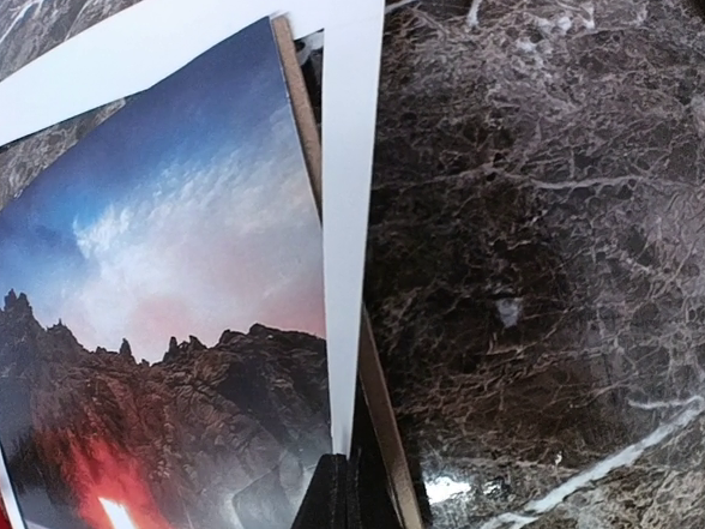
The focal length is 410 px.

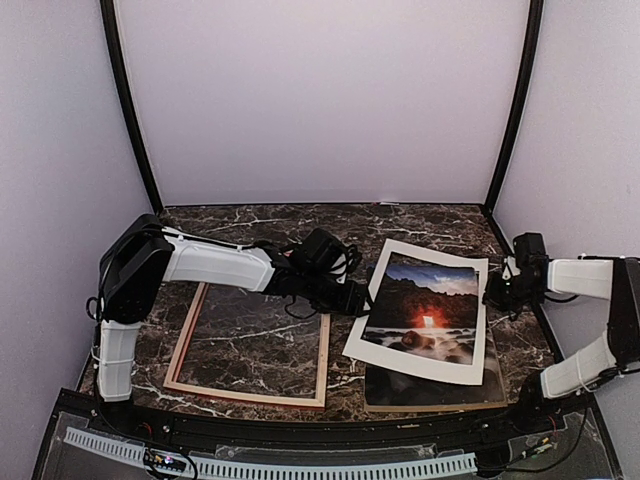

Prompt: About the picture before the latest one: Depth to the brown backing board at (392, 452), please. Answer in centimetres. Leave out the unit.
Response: 11.5

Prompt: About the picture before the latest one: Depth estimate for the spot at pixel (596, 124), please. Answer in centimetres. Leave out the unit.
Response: 9.6

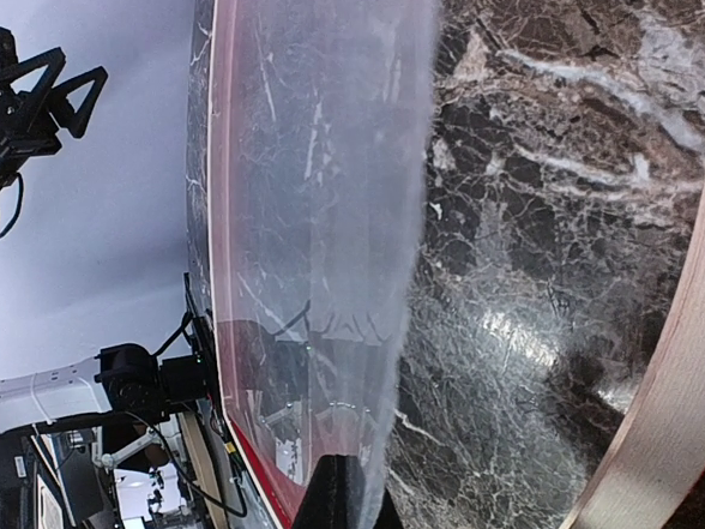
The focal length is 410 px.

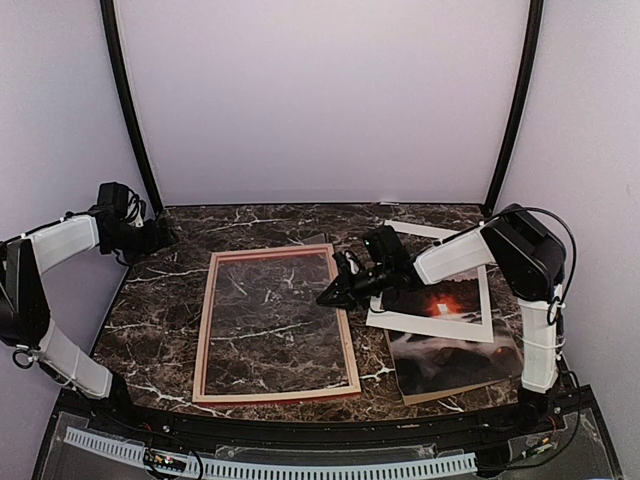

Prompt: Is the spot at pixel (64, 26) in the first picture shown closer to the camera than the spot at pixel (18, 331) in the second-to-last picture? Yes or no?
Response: Yes

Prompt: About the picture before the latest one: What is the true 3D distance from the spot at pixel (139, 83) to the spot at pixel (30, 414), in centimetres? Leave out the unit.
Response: 48.2

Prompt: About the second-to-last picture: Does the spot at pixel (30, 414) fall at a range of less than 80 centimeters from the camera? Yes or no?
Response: Yes

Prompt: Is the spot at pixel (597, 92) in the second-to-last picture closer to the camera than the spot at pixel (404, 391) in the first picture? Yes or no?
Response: Yes

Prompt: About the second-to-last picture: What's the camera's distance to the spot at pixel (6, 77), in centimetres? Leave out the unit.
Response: 23.0

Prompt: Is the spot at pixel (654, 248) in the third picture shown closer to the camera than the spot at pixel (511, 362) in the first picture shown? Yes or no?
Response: Yes

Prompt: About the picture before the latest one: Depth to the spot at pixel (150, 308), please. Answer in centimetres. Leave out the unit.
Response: 66.6

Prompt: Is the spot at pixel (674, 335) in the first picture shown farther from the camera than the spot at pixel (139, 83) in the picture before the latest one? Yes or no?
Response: No

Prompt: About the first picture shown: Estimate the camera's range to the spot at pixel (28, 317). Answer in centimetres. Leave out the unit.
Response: 16.9

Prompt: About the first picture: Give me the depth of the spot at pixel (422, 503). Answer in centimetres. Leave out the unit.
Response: 11.4

